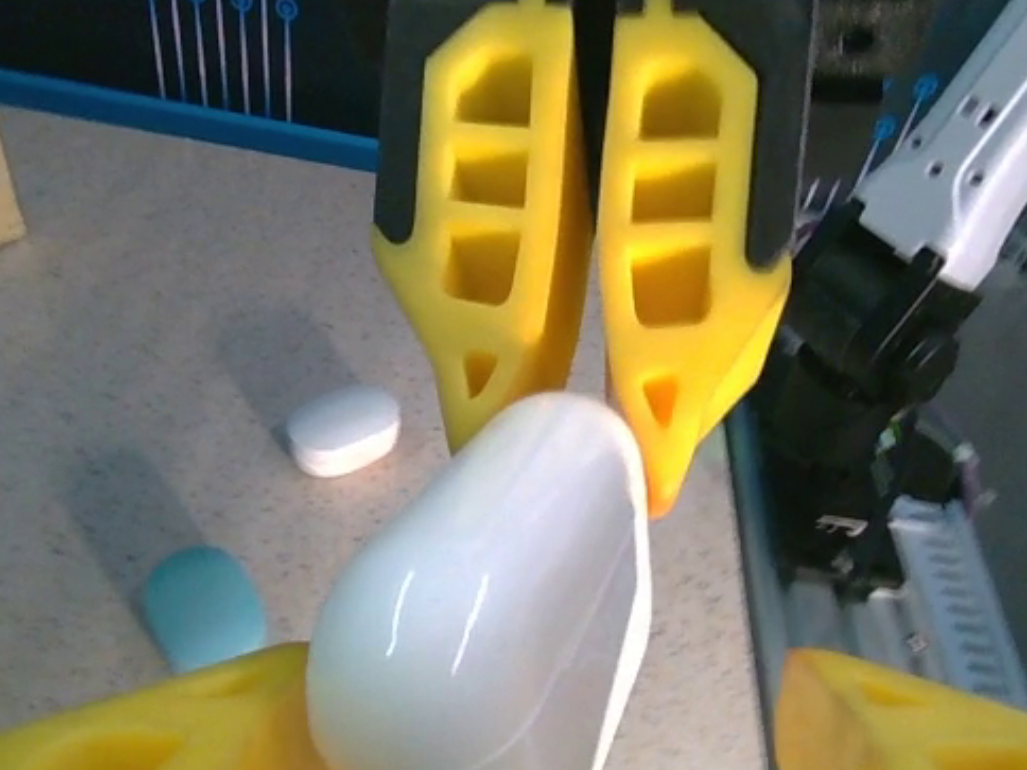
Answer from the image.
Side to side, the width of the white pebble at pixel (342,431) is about 44 millimetres.
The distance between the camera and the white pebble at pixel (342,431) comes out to 417 millimetres.
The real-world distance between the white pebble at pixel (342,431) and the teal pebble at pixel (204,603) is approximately 112 millimetres.
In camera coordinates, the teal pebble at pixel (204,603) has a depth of 333 millimetres.
